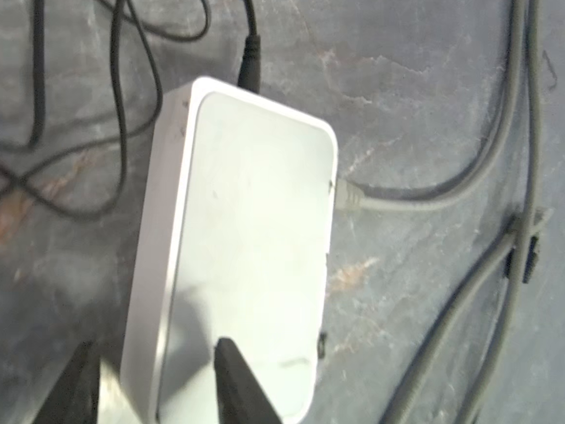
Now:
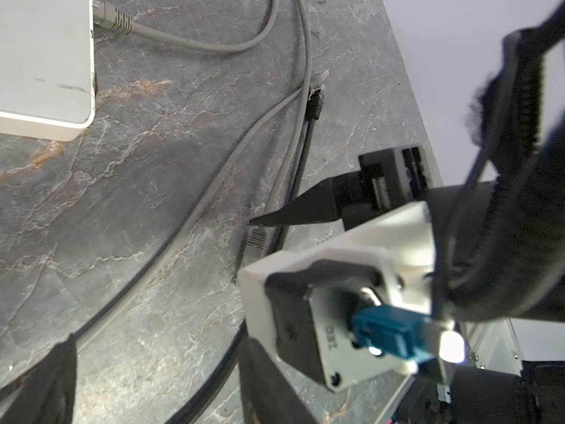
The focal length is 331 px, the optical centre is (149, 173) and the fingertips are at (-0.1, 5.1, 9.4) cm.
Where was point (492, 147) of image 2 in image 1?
out of view
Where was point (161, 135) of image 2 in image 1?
[353, 346]
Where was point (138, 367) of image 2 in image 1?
out of view
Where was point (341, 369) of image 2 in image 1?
out of view
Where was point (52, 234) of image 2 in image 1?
out of view
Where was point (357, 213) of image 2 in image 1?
out of view
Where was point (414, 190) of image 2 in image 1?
out of view
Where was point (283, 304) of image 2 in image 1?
out of view
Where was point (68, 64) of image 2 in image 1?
[293, 324]
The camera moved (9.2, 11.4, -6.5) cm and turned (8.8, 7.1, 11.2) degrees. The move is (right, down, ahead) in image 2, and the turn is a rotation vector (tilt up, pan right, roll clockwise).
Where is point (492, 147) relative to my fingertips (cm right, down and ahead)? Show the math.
In image 1: out of view, so can't triangulate
Depth ≈ 10.2 cm
Right of the camera = (x - centre x) × depth / focal length = (492 - 149) × 10.2 / 331 = 10.6 cm
Down from the camera = (y - centre y) × depth / focal length = (147 - 173) × 10.2 / 331 = -0.8 cm
From the fingertips = (right, down, depth) - fingertips = (10.6, -0.8, 10.2) - (-0.1, 5.1, 9.4) = (10.7, -5.9, 0.8) cm
Between the fingers? no
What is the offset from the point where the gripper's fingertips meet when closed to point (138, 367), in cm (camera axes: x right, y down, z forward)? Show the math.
In image 1: out of view, so can't triangulate
Depth ≈ 18.8 cm
Right of the camera ≈ -0.6 cm
Down from the camera ≈ 10.3 cm
From the fingertips = (right, down, depth) - fingertips = (-0.6, 10.3, 18.8) - (-0.1, 5.1, 9.4) = (-0.5, 5.2, 9.4) cm
Between the fingers? no
